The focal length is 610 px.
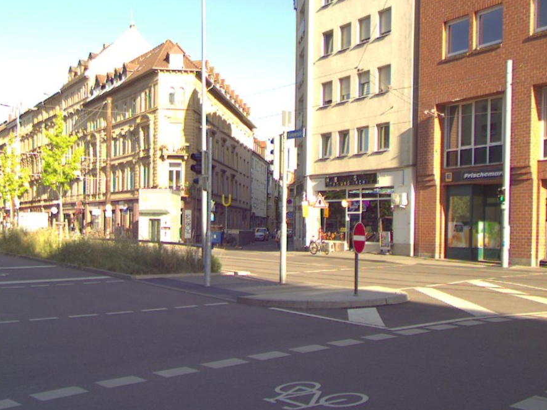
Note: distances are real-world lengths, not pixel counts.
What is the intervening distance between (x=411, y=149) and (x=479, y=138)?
3242 millimetres

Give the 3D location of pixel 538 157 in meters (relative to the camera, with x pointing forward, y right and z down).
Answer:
(28.06, 10.69, -1.86)

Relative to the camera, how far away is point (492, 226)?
31.3 m

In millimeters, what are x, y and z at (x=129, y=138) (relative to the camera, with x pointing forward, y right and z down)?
(61028, -14594, -6536)

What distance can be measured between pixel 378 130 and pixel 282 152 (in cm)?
1929

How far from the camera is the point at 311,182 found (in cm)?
3877

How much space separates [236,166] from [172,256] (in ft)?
198

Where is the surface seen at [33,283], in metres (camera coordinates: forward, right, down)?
(15.71, -6.45, 2.05)

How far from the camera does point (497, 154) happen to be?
30109 millimetres

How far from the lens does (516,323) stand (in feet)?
33.6

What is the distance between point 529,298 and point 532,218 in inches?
587

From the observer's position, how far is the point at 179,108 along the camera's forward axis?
56113 millimetres

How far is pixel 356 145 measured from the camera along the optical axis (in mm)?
35956

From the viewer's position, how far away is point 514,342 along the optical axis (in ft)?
28.0

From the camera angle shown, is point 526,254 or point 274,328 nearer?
point 274,328

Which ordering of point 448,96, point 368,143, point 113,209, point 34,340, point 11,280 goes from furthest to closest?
point 113,209, point 368,143, point 448,96, point 11,280, point 34,340

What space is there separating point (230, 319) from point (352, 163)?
87.7 feet

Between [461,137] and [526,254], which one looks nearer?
[526,254]

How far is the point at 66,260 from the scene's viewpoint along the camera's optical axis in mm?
20895

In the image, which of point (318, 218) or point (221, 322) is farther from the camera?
point (318, 218)

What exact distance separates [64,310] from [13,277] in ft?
24.4

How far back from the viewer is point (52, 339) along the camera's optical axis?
327 inches

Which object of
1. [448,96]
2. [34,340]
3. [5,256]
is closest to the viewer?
[34,340]
